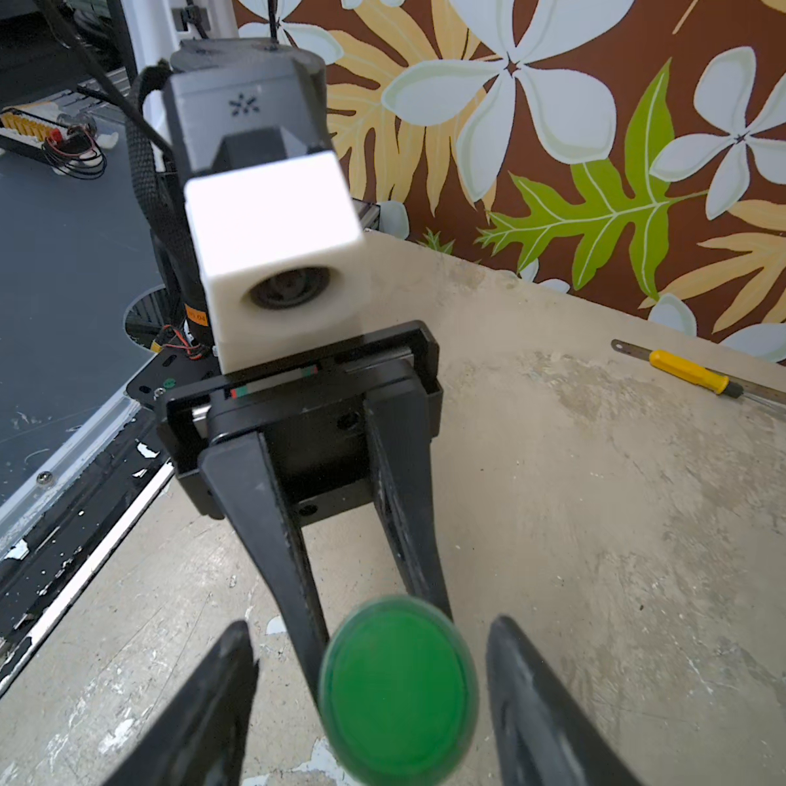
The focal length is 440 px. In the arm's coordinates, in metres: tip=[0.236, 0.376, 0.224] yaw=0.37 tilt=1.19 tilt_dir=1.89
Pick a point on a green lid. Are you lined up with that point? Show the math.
Green lid: pixel (398, 689)
Spot straight below the gripper: (370, 644)
Gap right in the picture: about 0.006 m
Gap up in the picture: about -0.008 m
Picture right, in the arm's axes = (cos(yaw), sin(yaw)) = (cos(0.37), sin(0.37)) = (0.932, 0.362)
Picture up, in the arm's axes = (-sin(yaw), cos(yaw)) = (-0.362, 0.932)
Move = gap right * picture right + gap up * picture up = 0.006 * (0.932, 0.362) + (-0.008) * (-0.362, 0.932) = (0.008, -0.005) m
Goal = tip + move = (0.236, 0.376) + (0.008, -0.005) = (0.244, 0.371) m
Distance to move = sqrt(0.008^2 + (-0.005)^2) = 0.009 m
Lined up (within 0.02 m)? 0.009 < 0.02, so yes
